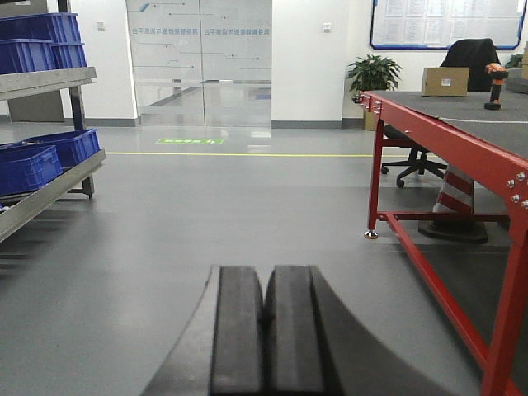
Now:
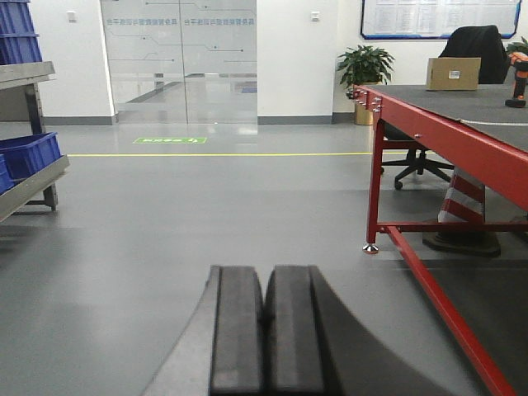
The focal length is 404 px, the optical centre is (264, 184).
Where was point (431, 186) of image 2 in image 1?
[431, 185]
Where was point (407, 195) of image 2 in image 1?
[408, 192]
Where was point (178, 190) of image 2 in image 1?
[199, 184]
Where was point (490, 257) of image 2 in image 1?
[477, 244]
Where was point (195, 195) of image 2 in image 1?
[215, 189]
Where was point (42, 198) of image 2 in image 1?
[81, 187]
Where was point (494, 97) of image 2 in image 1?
[478, 102]
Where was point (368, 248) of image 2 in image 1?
[369, 234]
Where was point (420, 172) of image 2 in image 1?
[421, 172]
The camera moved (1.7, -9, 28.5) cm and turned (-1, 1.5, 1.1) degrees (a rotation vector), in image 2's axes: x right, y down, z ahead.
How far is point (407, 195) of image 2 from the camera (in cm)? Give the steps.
Same point in image 1: (408, 192)
Lens distortion: small
With the camera's turn undone = (408, 192) rotated by (1, -1.5, -1.1) degrees = (396, 182)
Shift in y = 182 - 195 = -13 px
Pixels from centre = 182 - 184 = -2 px
Depth = (focal length * move down - pixels from centre * move ahead) / shift = (404 * (-9) - (-2) * 28.5) / (-13) = (-3636 - (-57)) / (-13) = -3579 / (-13) = 275.3 cm
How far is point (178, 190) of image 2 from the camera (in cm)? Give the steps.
Same point in image 1: (199, 184)
Lens distortion: small
With the camera's turn undone = (199, 184) rotated by (1, -1.5, -1.1) degrees = (188, 178)
Shift in y = 178 - 190 = -12 px
Pixels from centre = 178 - 184 = -6 px
Depth = (focal length * move down - pixels from centre * move ahead) / shift = (404 * (-9) - (-6) * 28.5) / (-12) = (-3636 - (-171)) / (-12) = -3465 / (-12) = 288.8 cm
